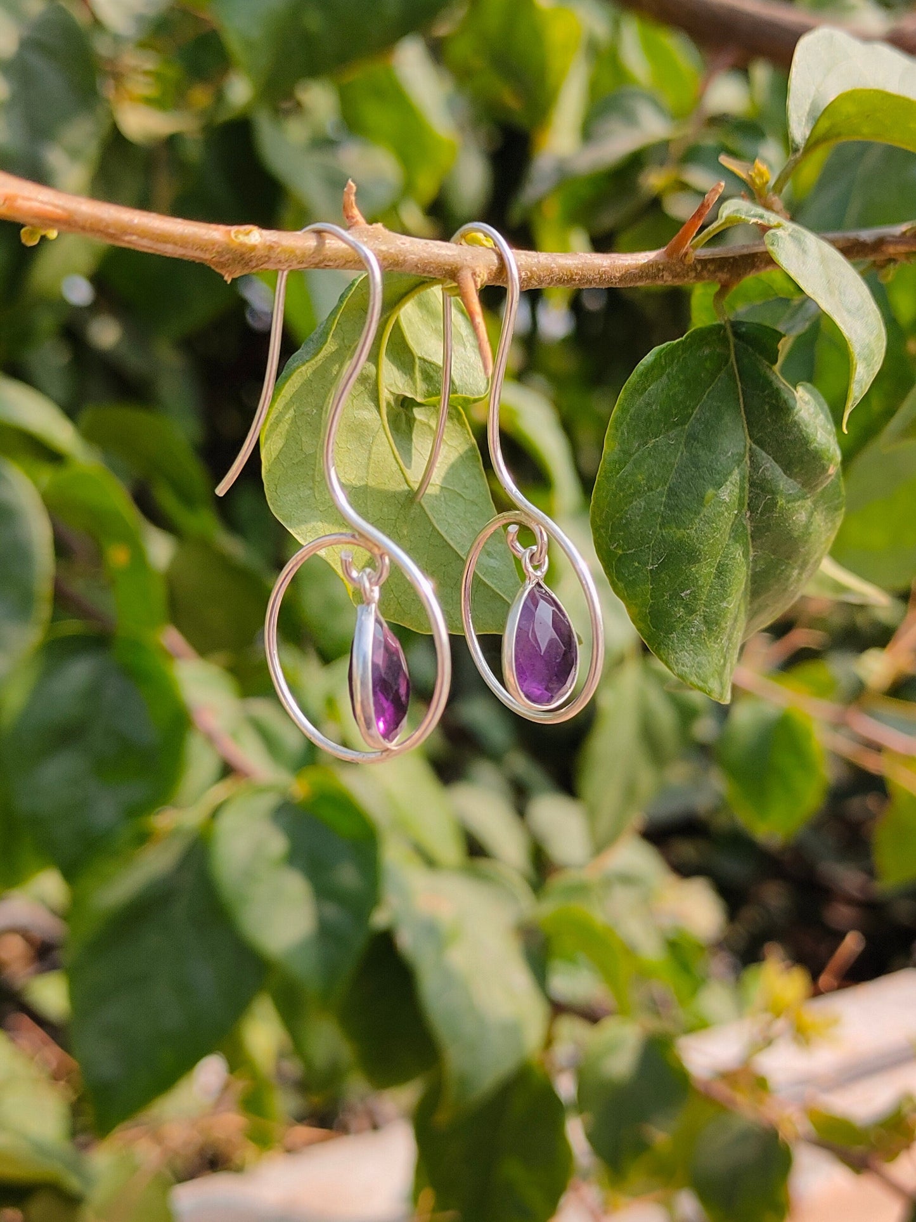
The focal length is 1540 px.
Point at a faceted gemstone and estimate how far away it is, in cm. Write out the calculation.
Position in the image: (544, 647)
Opposite edges: (541, 582), (545, 704)
Span in pixels = √((545 − 541)² + (704 − 582)²) = 122 px
Real span ≈ 1.2 cm
Depth = focal length × real span ÷ span in pixels = 1540 × 1.2 ÷ 122 = 15.1 cm
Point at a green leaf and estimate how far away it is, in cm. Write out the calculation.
Position in the image: (712, 495)
Opposite edges: (694, 686), (734, 326)
Span in pixels = √((734 − 694)² + (686 − 326)²) = 362 px
Real span ≈ 3.4 cm
Depth = focal length × real span ÷ span in pixels = 1540 × 3.4 ÷ 362 = 14.5 cm
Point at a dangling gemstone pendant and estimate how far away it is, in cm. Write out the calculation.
Position in the image: (378, 678)
Opposite edges: (370, 602), (383, 748)
Span in pixels = √((383 − 370)² + (748 − 602)²) = 147 px
Real span ≈ 1.3 cm
Depth = focal length × real span ÷ span in pixels = 1540 × 1.3 ÷ 147 = 13.6 cm
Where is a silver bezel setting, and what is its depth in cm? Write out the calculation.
Position in the image: (366, 677)
Opposite edges: (361, 604), (369, 746)
Span in pixels = √((369 − 361)² + (746 − 604)²) = 142 px
Real span ≈ 1.3 cm
Depth = focal length × real span ÷ span in pixels = 1540 × 1.3 ÷ 142 = 14.1 cm
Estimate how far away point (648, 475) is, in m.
0.14
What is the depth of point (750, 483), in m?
0.15
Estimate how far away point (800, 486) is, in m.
0.15
